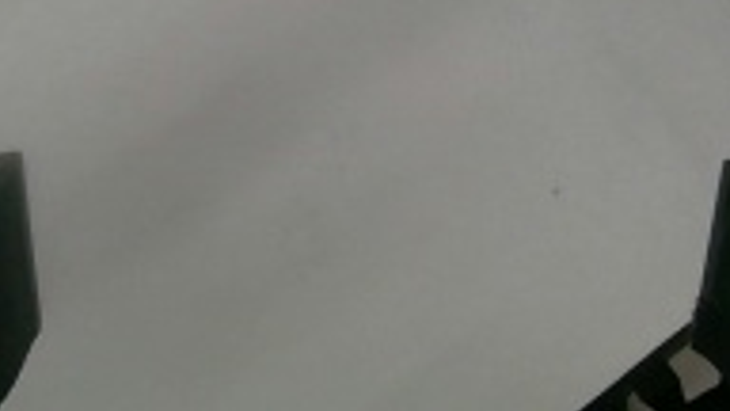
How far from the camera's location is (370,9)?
20.5 centimetres

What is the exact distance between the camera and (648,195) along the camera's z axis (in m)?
0.230

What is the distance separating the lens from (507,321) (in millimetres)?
227

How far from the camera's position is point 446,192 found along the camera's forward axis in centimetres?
21.7

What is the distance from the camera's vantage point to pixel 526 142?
220 mm

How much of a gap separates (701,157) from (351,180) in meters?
0.096

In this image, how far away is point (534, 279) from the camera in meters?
0.227

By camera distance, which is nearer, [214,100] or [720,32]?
[214,100]

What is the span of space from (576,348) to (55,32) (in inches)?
6.26

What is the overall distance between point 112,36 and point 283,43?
4.2cm

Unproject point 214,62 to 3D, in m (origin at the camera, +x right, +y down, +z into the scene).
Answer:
(-0.037, -0.035, 0.198)

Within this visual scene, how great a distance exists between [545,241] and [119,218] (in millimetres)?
111

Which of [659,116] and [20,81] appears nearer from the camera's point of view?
[20,81]

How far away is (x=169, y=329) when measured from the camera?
0.681ft

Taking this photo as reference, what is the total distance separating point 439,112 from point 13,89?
10.6 centimetres

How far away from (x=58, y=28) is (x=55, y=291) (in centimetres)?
6.4

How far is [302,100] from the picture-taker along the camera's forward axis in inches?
8.06

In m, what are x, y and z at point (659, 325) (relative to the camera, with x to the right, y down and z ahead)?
(0.080, 0.032, 0.238)

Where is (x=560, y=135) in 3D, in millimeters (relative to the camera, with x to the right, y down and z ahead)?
(51, -19, 222)

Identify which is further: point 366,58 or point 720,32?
point 720,32

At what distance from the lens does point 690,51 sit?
0.226m
